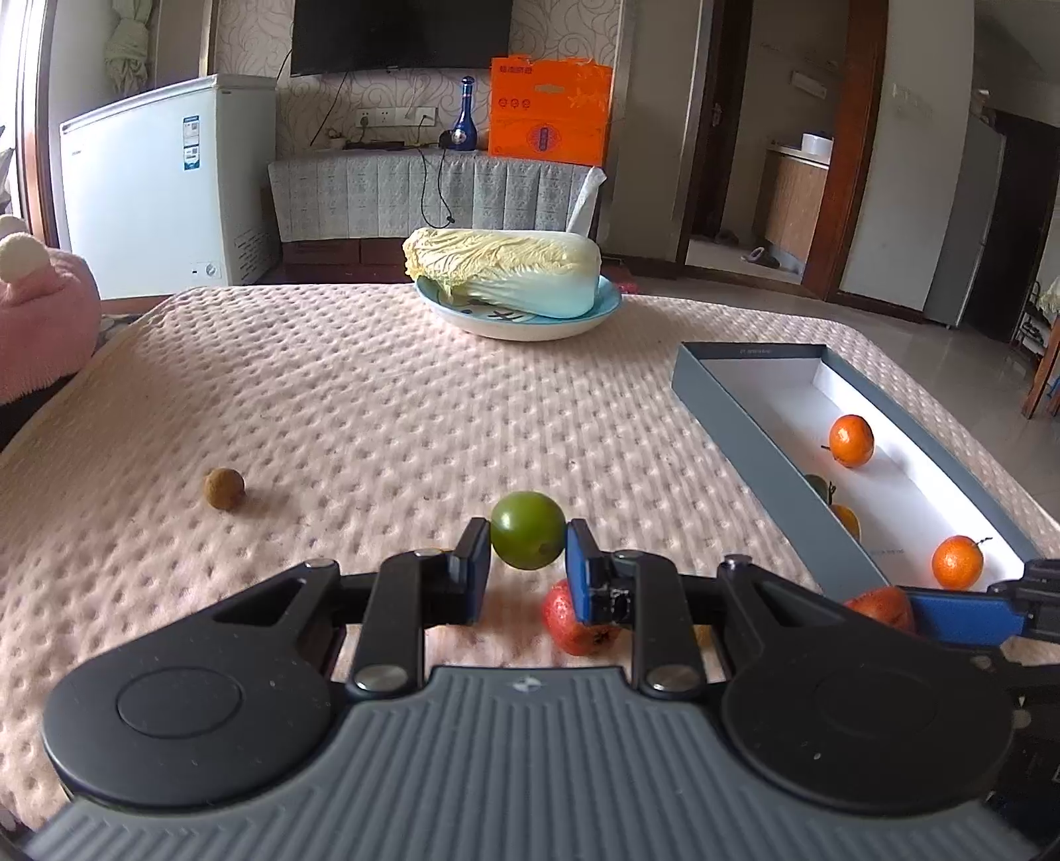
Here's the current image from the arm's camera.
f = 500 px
Input: Answer false or true: the cabbage would be the shorter one if set beside the small brown fruit near <224, 489>.
Output: False.
Input: If a depth image from this camera shows near things brighter, would the cabbage appear darker than the small brown fruit near <224, 489>?
Output: Yes.
Input: If y coordinates were measured upward from the bottom edge of the photo, which of the cabbage or the small brown fruit near <224, 489> would have the larger y?
Output: The cabbage.
Input: Holding which one near the lens would still let the robot see more of the scene, the cabbage or the small brown fruit near <224, 489>?
Output: The small brown fruit.
Input: Which edge of the image, left or right, should be trimmed inward to remove the cabbage while keeping the small brown fruit near <224, 489>?
Output: Right.
Input: If you set aside whichever of the small brown fruit near <224, 489> and the cabbage is farther from the camera, is the cabbage what remains?
Output: No.
